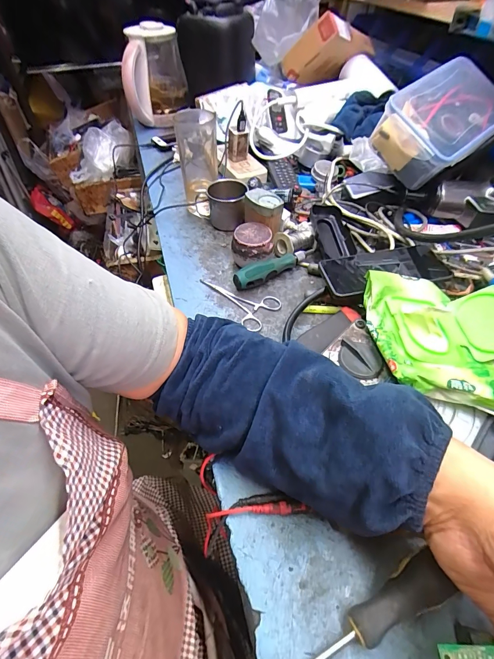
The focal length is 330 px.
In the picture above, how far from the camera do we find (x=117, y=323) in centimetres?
23.6

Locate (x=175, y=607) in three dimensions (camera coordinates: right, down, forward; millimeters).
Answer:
(-68, 265, 315)

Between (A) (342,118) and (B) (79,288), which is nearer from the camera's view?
(B) (79,288)

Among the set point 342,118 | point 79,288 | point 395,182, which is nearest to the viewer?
point 79,288

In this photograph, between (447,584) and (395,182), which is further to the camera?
(395,182)

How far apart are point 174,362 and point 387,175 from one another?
1.640 ft

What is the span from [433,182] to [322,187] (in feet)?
0.615

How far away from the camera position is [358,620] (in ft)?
0.779

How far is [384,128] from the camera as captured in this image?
0.493 m

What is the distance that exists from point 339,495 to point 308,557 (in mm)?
102

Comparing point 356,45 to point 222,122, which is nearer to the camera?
point 356,45

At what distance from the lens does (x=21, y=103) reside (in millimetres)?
1576

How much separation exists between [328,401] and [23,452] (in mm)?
192

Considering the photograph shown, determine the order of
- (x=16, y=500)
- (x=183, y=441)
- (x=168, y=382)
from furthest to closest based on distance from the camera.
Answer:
(x=183, y=441) > (x=168, y=382) > (x=16, y=500)

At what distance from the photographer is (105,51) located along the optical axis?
45.31 inches

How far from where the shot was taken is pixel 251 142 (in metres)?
0.696

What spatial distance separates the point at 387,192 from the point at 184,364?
0.480 m

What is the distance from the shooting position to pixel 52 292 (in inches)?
8.15

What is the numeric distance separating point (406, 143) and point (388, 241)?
0.457ft

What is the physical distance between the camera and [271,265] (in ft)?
1.582

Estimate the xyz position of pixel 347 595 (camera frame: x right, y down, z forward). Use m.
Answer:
(0.080, 0.211, 0.262)

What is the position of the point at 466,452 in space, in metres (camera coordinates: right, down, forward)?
(0.131, 0.074, 0.197)

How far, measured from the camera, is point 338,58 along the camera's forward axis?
1.991 feet
